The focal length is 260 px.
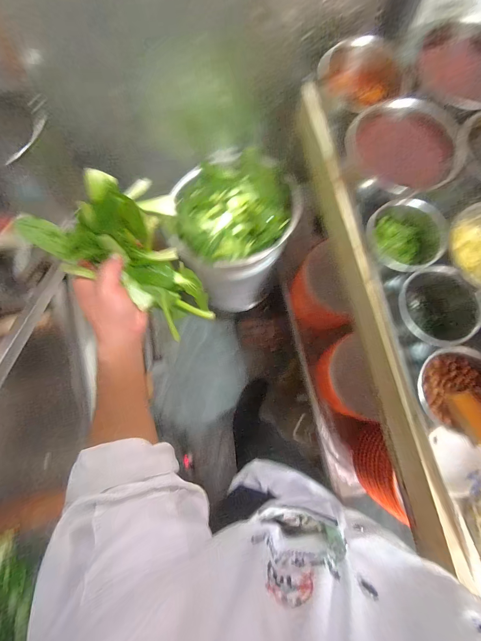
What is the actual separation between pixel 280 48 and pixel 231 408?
1.16 metres

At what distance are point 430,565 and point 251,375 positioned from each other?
95.5cm

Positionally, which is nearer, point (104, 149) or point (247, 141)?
point (104, 149)

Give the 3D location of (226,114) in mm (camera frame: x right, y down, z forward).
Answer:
(-33, -489, 620)

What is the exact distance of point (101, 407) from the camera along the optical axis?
297mm

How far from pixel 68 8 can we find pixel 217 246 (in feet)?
1.43

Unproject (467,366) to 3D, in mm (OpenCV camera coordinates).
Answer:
(328, 67, 378)

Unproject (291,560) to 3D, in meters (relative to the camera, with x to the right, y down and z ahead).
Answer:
(0.045, 0.209, 0.228)

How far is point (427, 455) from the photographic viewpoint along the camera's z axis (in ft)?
1.15

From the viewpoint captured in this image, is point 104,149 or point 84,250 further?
point 104,149

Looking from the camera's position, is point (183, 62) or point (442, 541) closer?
point (442, 541)

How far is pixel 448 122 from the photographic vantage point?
0.43 metres

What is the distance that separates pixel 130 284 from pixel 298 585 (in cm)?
32.6

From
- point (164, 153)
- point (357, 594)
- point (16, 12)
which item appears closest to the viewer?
point (357, 594)

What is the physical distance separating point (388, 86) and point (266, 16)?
0.25m

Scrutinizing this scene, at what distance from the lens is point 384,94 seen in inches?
18.78

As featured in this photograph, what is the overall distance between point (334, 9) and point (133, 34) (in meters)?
0.36

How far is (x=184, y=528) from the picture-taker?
0.755ft

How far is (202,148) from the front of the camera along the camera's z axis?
687mm

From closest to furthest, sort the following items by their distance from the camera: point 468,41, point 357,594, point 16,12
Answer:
point 357,594, point 16,12, point 468,41

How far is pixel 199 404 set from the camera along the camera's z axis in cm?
120.9

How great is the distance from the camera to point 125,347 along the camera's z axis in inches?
11.95

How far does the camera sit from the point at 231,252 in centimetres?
62.5
